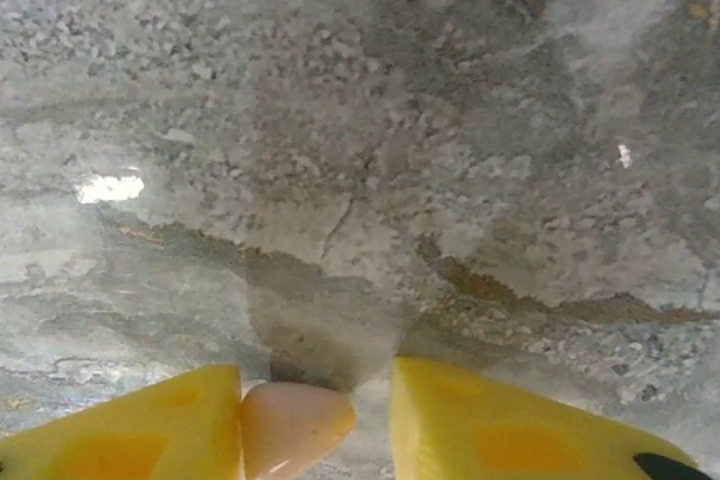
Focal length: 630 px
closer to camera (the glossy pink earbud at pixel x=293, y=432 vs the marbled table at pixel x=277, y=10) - The marbled table.
